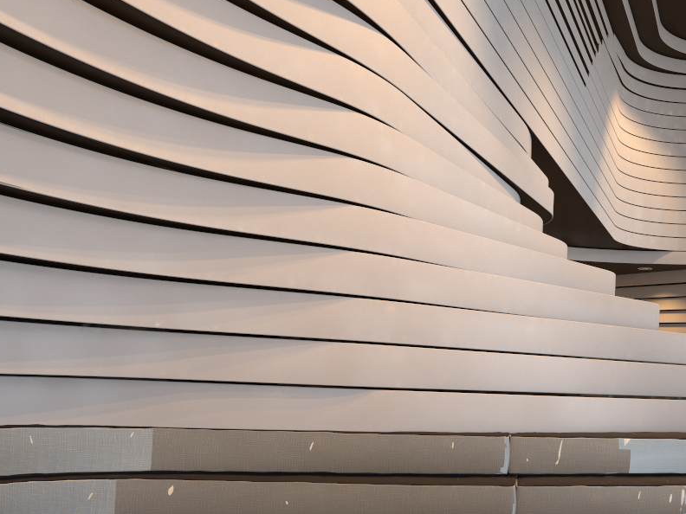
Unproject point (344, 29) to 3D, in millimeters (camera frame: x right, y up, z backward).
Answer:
(7, 850, -2995)

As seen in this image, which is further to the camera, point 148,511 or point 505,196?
point 505,196

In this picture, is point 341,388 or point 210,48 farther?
point 341,388

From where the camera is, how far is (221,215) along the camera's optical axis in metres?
2.74

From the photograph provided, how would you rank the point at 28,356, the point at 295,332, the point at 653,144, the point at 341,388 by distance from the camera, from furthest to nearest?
the point at 653,144
the point at 341,388
the point at 295,332
the point at 28,356

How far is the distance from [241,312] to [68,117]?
2.98 feet

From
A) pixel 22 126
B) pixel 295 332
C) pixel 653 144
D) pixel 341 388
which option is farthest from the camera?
pixel 653 144

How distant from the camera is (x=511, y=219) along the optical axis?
4.35 metres

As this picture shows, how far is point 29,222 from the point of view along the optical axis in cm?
237

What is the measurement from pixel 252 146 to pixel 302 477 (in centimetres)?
124

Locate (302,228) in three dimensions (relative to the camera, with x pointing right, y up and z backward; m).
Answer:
(-0.15, 0.10, -2.90)

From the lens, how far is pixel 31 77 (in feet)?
7.23

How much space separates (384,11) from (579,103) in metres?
4.46

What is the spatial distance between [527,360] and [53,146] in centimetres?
216

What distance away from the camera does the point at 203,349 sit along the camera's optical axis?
281 cm

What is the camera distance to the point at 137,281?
2690 mm

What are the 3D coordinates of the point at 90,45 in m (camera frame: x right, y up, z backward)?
(-0.71, 0.59, -2.28)

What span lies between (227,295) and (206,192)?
382 millimetres

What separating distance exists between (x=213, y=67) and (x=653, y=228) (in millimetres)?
8636

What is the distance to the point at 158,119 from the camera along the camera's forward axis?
2546mm

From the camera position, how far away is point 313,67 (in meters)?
2.88

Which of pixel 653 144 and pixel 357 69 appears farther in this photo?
pixel 653 144

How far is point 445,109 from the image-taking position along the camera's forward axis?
12.4ft
